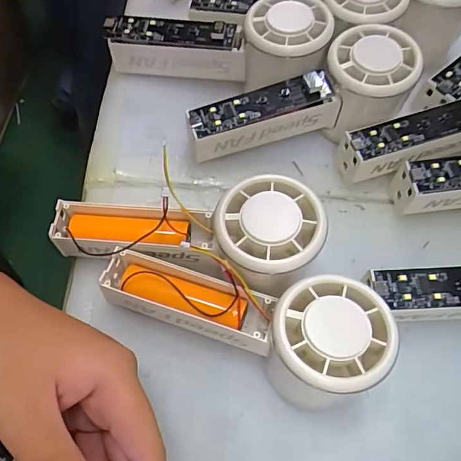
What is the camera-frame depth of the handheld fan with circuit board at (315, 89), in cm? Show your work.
Edges: (188, 125), (421, 61)
True size across the line of sight ≈ 16.4 cm
Size in pixels = √((421 − 188)² + (125 − 61)²) = 242 px
Focal length ≈ 450 px
Depth = focal length × true size ÷ size in pixels = 450 × 16.4 ÷ 242 = 30.5 cm
